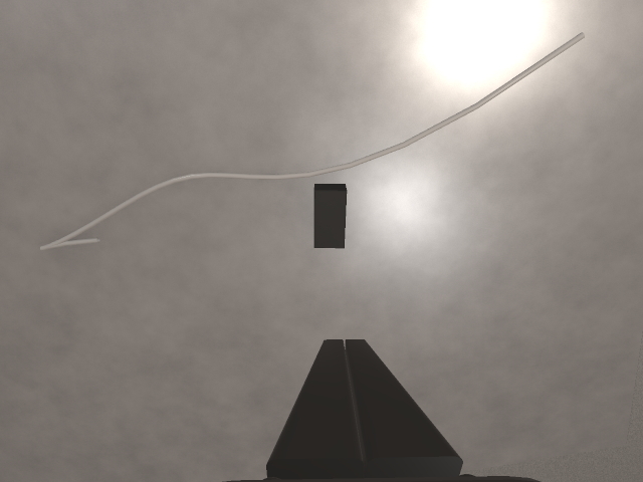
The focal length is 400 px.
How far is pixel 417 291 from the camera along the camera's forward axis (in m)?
0.460

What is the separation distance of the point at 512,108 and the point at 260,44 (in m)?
0.237

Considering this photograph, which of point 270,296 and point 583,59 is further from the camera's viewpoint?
point 270,296

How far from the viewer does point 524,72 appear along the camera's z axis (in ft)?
1.154

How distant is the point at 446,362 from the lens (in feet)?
1.668

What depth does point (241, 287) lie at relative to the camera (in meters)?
0.454

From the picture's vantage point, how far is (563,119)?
0.375 meters

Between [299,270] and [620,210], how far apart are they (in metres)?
0.346

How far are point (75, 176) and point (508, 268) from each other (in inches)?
18.41

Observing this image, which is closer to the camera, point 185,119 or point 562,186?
point 185,119

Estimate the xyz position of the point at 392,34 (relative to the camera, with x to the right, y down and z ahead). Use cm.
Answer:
(6.1, -17.7, 34.1)

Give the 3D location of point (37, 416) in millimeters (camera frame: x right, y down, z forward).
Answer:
(-388, 240, 543)

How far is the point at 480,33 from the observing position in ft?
1.121

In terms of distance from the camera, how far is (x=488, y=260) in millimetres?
442

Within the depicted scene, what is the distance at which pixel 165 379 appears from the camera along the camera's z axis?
0.515 m

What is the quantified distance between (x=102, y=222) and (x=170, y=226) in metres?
0.070

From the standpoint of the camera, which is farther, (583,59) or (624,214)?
(624,214)
